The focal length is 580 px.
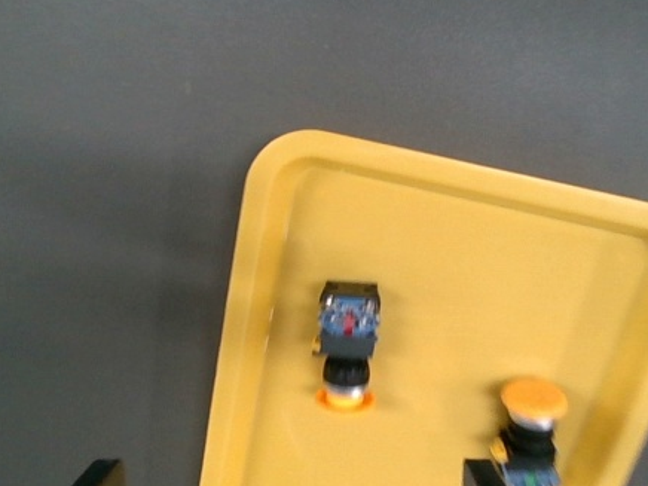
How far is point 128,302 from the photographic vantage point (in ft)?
1.249

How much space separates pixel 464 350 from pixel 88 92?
281mm

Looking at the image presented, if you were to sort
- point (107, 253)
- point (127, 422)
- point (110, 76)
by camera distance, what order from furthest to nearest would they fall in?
point (127, 422) > point (107, 253) > point (110, 76)

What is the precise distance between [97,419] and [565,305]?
0.330m

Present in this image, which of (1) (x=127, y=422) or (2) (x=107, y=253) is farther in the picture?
(1) (x=127, y=422)

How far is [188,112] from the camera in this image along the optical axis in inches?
13.61

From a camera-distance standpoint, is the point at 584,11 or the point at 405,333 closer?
the point at 584,11

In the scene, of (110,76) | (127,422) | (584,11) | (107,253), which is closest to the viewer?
(584,11)

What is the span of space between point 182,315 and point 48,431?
146 mm

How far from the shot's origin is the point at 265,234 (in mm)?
333

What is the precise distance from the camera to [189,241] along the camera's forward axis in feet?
1.201

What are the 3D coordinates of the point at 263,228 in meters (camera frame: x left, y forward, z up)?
(0.034, 0.330, 0.008)

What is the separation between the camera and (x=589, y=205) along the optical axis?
314 millimetres

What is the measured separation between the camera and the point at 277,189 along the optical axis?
0.329m

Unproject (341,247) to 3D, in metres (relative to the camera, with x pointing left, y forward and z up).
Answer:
(-0.011, 0.356, -0.003)

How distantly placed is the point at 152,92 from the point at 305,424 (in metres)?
0.236

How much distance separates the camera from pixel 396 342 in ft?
1.211

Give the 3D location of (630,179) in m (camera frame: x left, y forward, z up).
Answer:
(-0.176, 0.331, 0.036)

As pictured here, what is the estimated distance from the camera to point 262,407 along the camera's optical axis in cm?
39.0

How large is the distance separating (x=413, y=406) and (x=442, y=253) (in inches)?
4.23

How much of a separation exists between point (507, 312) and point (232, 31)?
0.234 metres

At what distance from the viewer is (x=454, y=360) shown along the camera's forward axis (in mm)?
369
